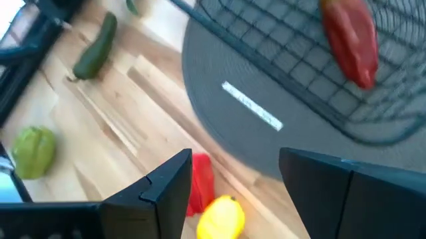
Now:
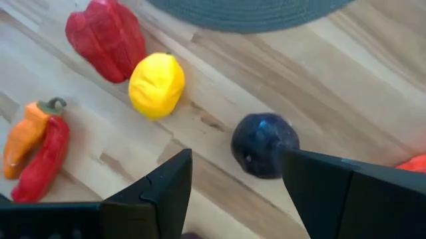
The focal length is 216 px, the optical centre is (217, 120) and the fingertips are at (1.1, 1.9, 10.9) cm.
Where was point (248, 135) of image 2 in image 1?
out of view
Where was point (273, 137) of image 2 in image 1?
out of view
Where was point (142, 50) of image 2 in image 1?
[211, 189]
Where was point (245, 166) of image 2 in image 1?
out of view
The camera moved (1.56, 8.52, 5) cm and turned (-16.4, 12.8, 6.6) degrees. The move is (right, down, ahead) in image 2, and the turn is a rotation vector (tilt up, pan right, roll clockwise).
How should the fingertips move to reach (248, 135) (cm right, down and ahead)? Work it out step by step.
Match in image 1: out of view, so can't triangulate
Depth ≈ 19.6 cm
Right of the camera = (x − centre x) × depth ÷ focal length = (248 − 217) × 19.6 ÷ 216 = 2.8 cm
Down from the camera = (y − centre y) × depth ÷ focal length = (135 − 120) × 19.6 ÷ 216 = 1.4 cm
From the fingertips = (right, down, depth) − fingertips = (2.8, 1.4, 19.6) − (1.1, 1.9, 10.9) = (1.7, -0.5, 8.7) cm
Between the fingers? no
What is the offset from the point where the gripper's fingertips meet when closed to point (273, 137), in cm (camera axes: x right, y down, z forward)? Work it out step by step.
Match in image 1: out of view, so can't triangulate
Depth ≈ 18.5 cm
Right of the camera = (x − centre x) × depth ÷ focal length = (273 − 217) × 18.5 ÷ 216 = 4.8 cm
Down from the camera = (y − centre y) × depth ÷ focal length = (137 − 120) × 18.5 ÷ 216 = 1.5 cm
From the fingertips = (right, down, depth) − fingertips = (4.8, 1.5, 18.5) − (1.1, 1.9, 10.9) = (3.7, -0.4, 7.6) cm
Between the fingers? no
